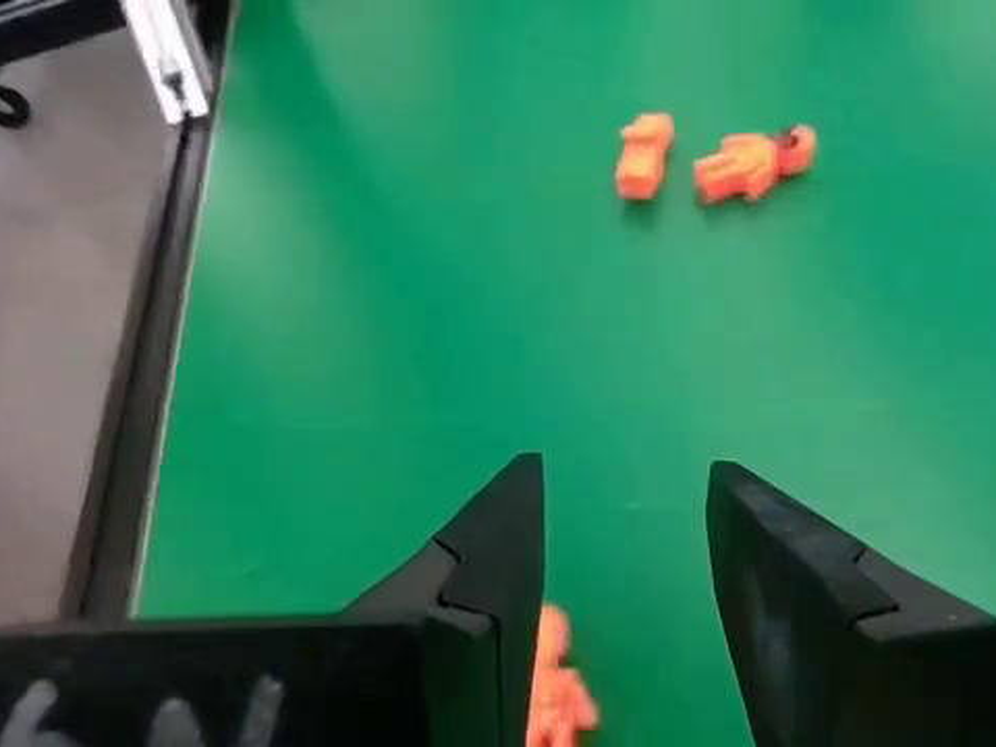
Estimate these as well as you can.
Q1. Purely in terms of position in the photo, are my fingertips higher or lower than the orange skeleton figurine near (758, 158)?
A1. lower

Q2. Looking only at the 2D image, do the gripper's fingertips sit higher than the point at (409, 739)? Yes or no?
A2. yes

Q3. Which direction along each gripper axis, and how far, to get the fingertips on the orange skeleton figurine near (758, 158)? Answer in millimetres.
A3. right by 48 millimetres, up by 46 millimetres, forward by 115 millimetres

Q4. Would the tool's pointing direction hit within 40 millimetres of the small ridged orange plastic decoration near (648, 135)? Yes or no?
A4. no

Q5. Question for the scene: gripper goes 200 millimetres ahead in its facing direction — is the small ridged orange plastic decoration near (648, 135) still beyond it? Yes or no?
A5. no

